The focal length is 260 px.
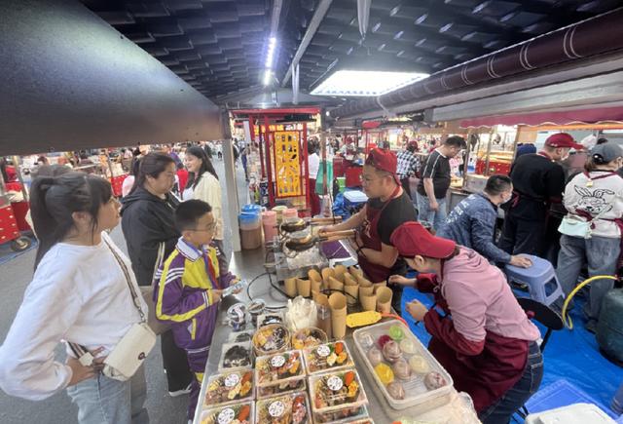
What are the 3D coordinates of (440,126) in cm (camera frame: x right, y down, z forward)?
(375, -249, 757)

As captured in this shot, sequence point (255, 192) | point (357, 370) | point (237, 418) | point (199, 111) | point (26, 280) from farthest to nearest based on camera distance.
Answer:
point (255, 192)
point (26, 280)
point (199, 111)
point (357, 370)
point (237, 418)

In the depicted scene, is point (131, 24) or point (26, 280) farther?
point (26, 280)

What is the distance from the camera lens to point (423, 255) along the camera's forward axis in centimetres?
139

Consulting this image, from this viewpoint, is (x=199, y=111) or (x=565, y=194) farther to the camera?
(x=565, y=194)

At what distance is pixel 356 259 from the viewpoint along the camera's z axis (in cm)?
240

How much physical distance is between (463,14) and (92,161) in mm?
12043

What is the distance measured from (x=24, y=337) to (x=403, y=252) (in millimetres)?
1617

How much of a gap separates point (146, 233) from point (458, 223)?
10.2ft

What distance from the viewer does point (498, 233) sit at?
16.5 ft

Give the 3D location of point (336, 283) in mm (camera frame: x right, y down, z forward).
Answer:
(161, 461, 1691)

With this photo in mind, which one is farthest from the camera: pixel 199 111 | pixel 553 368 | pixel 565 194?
pixel 565 194

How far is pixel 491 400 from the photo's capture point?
4.82ft

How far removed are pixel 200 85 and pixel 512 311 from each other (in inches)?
126

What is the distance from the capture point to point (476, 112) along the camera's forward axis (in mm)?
3820

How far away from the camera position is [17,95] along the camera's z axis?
513 millimetres

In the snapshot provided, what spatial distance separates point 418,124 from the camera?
8.20 m

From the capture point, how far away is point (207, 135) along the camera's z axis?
2178 mm

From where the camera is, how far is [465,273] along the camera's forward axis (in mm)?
1353

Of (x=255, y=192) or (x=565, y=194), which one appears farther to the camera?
(x=255, y=192)

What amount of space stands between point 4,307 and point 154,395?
125 inches

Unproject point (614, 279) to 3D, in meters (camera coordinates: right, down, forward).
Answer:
(3.20, 0.71, 2.75)

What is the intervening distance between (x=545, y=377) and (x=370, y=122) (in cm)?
975
